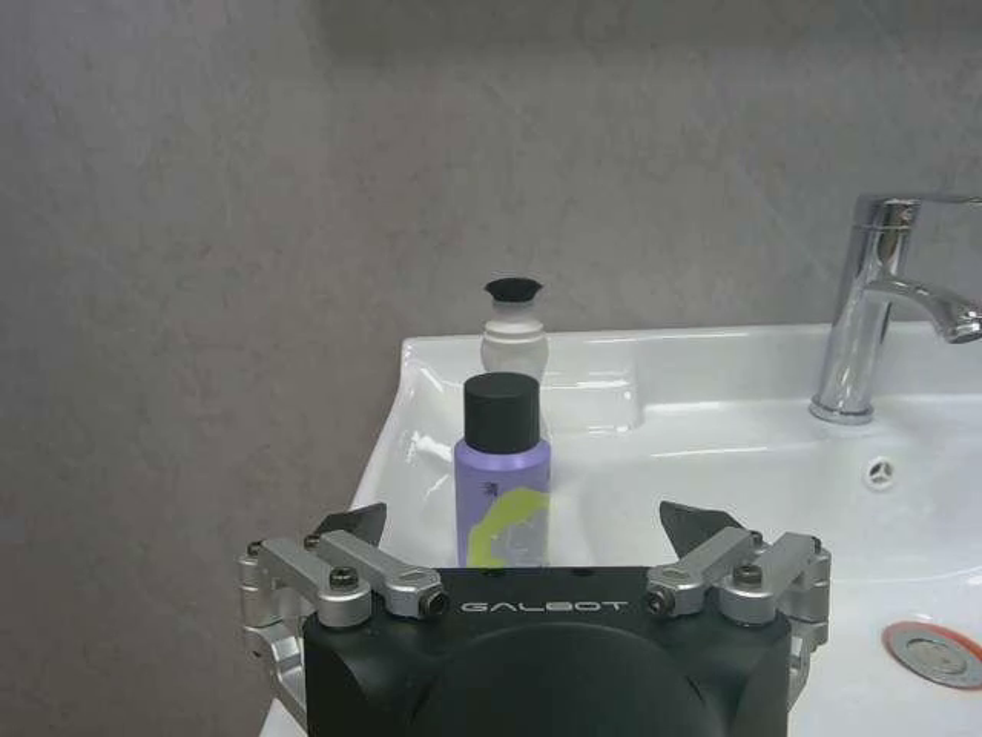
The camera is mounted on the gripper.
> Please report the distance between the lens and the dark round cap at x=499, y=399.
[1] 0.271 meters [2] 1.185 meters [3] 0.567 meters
[1]
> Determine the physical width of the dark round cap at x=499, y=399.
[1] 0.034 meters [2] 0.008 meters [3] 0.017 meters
[1]
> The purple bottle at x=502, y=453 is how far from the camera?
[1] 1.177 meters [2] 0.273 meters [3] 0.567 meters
[2]
